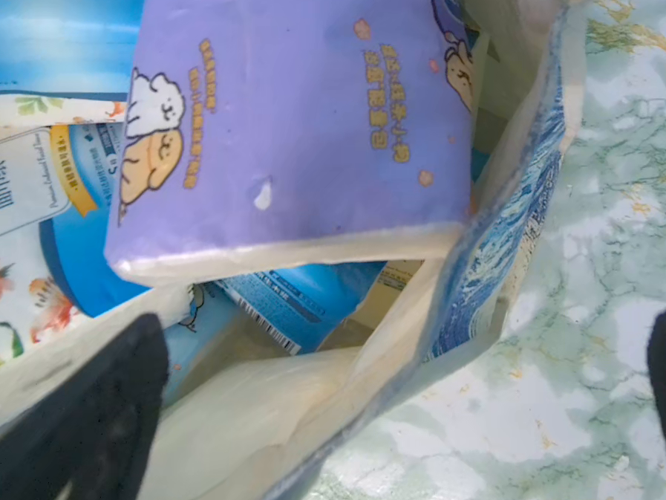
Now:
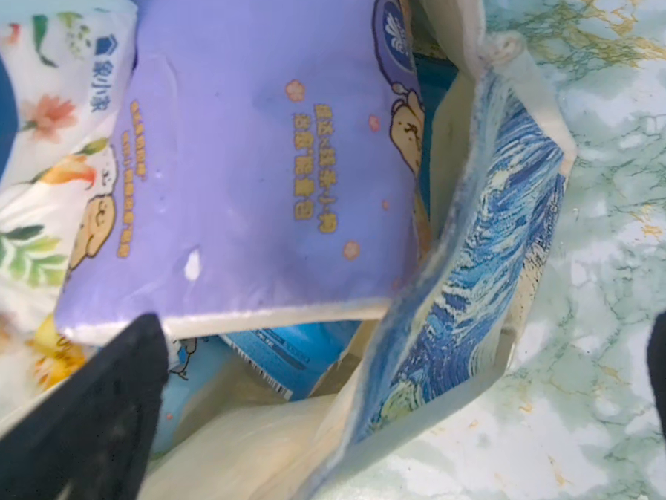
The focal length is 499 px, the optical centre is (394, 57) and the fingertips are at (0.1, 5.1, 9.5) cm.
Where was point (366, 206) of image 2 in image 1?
[435, 139]
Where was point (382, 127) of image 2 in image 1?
[440, 70]
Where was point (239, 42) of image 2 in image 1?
out of view
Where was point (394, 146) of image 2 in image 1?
[452, 89]
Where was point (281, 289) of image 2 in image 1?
[360, 214]
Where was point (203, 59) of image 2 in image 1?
out of view
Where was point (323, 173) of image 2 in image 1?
[394, 106]
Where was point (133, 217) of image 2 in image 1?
[201, 149]
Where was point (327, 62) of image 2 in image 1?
[389, 5]
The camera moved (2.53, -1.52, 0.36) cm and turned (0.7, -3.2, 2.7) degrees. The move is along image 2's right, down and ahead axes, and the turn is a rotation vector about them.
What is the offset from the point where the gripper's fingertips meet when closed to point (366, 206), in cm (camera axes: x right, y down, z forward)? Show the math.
In image 1: (435, 139)
Lens distortion: small
Corrected for the turn = (435, 139) rotated by (-0.7, 3.2, -2.7) degrees = (467, 143)
Shift in x = 467 - 366 = 101 px
Pixels from centre = 467 - 394 = 73 px
Depth = (focal length × move right - pixels from centre × move ahead) / shift = (499 × 2.53 - 73 × 0.36) / 101 = (1262.47 - 26.28) / 101 = 1236.19 / 101 = 12.2 cm
Right of the camera ≈ -0.7 cm
Down from the camera ≈ 3.4 cm
From the fingertips = (right, down, depth) - fingertips = (-0.7, 3.4, 12.2) - (0.1, 5.1, 9.5) = (-0.8, -1.7, 2.7) cm
If I closed now, would that point be between the fingertips? no
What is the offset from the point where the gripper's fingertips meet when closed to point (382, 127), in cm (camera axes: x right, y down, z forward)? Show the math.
In image 1: (440, 70)
Lens distortion: small
Corrected for the turn = (440, 70) rotated by (-0.7, 3.2, -2.7) degrees = (469, 73)
Shift in x = 469 - 382 = 87 px
Pixels from centre = 469 - 394 = 75 px
Depth = (focal length × move right - pixels from centre × move ahead) / shift = (499 × 2.53 - 75 × 0.36) / 87 = (1262.47 - 27) / 87 = 1235.47 / 87 = 14.2 cm
Right of the camera ≈ -0.4 cm
Down from the camera ≈ 1.8 cm
From the fingertips = (right, down, depth) - fingertips = (-0.4, 1.8, 14.2) - (0.1, 5.1, 9.5) = (-0.5, -3.3, 4.7) cm
If I closed now, would that point be between the fingertips? no
